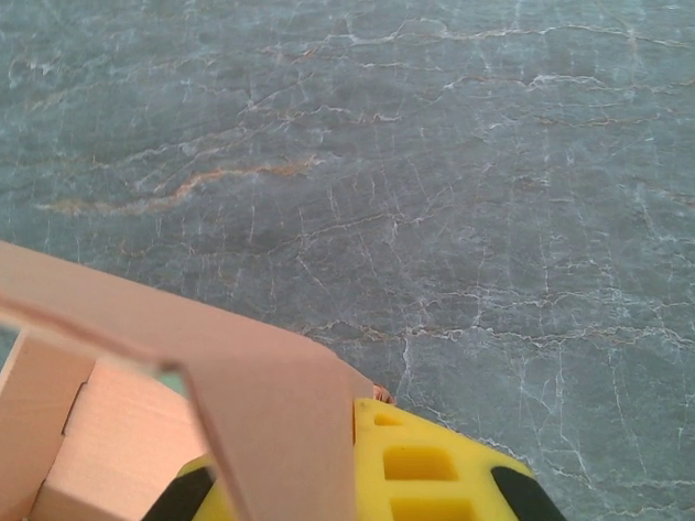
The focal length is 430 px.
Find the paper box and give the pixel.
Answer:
(272, 404)

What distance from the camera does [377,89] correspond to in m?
0.26

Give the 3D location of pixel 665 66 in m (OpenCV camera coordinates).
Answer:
(0.182, -0.111, 0.241)

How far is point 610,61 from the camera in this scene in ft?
0.81

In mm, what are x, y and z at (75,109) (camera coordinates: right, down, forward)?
(-186, -104, 294)

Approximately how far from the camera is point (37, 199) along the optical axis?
272 millimetres

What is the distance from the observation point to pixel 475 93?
0.830 feet

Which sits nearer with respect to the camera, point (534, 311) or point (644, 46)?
point (534, 311)

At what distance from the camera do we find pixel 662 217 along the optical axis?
0.21m

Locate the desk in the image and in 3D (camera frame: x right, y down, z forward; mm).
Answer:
(459,162), at (63, -55, 239)

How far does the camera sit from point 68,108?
296mm

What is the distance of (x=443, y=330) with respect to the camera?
209mm

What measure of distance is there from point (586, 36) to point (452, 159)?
11.8cm

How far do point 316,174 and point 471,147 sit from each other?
0.294ft

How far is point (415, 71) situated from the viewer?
0.868 ft

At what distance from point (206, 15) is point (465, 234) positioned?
9.65 inches

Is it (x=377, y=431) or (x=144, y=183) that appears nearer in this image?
(x=377, y=431)

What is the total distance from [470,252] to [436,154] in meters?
0.06

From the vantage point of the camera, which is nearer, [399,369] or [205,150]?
[399,369]
